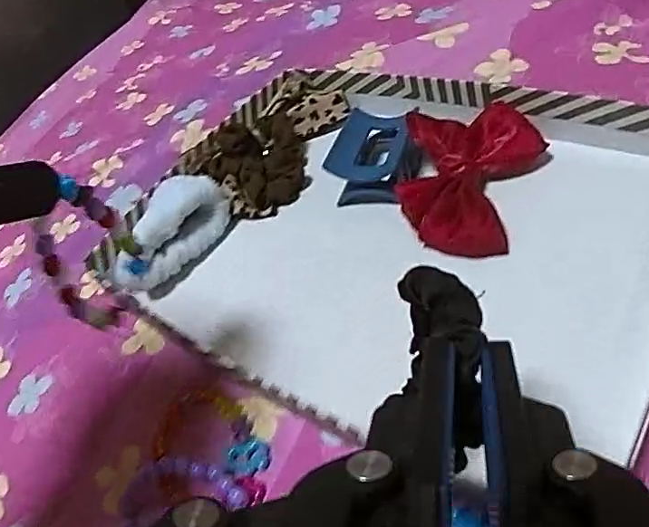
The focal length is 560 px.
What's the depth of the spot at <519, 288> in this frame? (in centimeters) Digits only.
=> 25.6
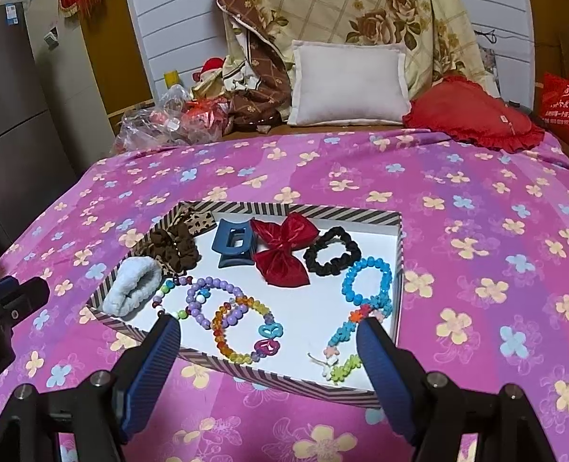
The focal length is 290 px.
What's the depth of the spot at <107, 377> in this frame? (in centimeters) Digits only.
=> 6.6
